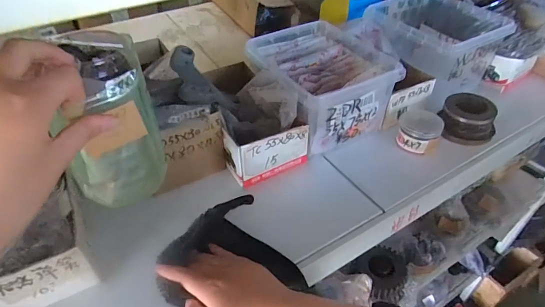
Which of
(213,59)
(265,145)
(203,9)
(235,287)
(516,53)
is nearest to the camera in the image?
(235,287)

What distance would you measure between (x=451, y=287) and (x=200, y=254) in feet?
3.346

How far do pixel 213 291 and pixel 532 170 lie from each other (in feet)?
3.329

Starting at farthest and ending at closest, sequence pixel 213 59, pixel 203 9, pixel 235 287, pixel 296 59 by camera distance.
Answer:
pixel 203 9
pixel 213 59
pixel 296 59
pixel 235 287

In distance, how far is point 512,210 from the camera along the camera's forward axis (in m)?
0.917

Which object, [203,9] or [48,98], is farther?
[203,9]

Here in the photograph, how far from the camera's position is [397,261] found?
72.2cm

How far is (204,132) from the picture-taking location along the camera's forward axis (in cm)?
45.3

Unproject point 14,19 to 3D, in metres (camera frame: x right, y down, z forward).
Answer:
(-0.095, -0.049, 0.132)

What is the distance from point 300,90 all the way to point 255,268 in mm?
219

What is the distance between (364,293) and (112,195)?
48.0cm

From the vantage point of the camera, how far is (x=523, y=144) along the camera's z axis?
588mm

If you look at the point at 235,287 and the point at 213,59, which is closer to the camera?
the point at 235,287

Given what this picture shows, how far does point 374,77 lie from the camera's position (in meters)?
0.486

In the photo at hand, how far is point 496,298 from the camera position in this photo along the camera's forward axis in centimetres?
133.6

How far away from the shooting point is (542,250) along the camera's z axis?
149.9 cm

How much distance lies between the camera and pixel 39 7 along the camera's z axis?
0.443 feet

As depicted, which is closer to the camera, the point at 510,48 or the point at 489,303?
the point at 510,48

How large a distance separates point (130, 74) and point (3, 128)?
97 millimetres

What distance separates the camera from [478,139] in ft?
1.797

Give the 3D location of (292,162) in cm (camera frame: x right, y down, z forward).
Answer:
(2.9, 1.2, 50.7)

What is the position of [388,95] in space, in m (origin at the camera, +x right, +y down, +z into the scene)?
(0.164, -0.083, 0.511)

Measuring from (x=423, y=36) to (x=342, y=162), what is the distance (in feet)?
0.771
